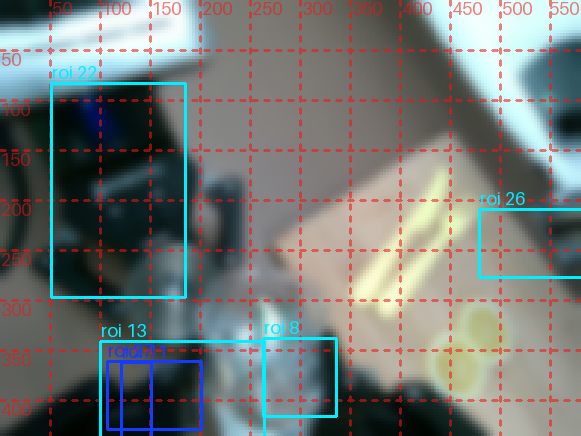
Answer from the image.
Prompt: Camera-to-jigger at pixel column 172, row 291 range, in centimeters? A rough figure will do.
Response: 19cm.

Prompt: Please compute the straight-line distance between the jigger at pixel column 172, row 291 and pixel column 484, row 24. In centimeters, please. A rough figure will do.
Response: 52cm.

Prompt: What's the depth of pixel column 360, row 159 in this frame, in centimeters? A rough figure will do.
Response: 37cm.

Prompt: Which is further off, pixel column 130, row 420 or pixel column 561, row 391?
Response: Pixel column 561, row 391.

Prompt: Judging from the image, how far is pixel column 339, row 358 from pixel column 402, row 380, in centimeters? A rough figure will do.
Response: 21cm.

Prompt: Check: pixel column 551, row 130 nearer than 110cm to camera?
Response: Yes.

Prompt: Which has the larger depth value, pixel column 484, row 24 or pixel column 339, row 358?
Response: Pixel column 484, row 24.

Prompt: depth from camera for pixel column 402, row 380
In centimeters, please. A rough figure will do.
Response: 30cm.

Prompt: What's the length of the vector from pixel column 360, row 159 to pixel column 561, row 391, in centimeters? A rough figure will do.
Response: 29cm.

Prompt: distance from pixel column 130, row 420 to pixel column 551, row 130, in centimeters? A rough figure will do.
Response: 54cm.

